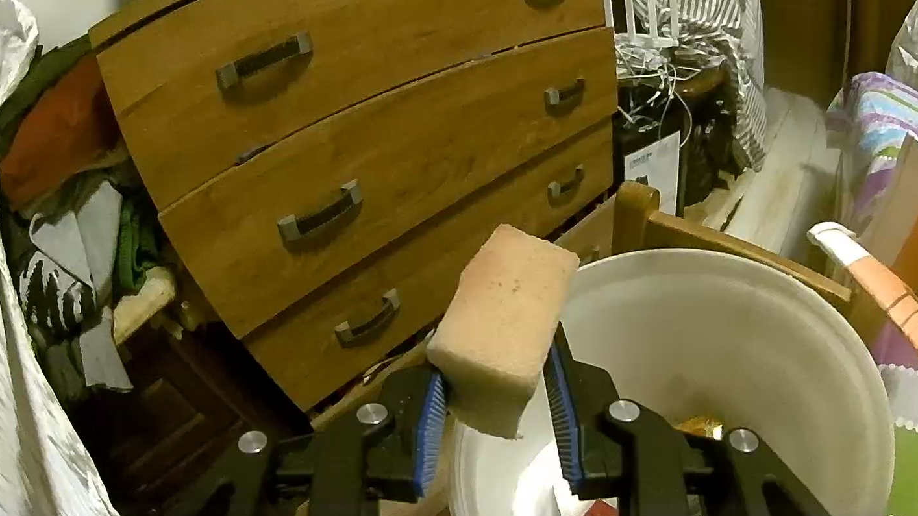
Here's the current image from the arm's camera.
Operator: How wide must the gripper open to fit around the pink sponge at 506,317?
a. 1.4 centimeters
b. 2.7 centimeters
Robot: b
Operator: So how long's the pink sponge at 506,317?
a. 11.6 centimeters
b. 6.1 centimeters
Robot: b
Operator: What's the depth of the white bucket at 756,307 in this frame?
a. 23.0 centimeters
b. 6.4 centimeters
c. 12.1 centimeters
d. 43.4 centimeters
Robot: a
Operator: Which of the wooden dresser at 367,125 and the pink sponge at 506,317 is at the front, depth-wise?
a. the pink sponge
b. the wooden dresser
Robot: a
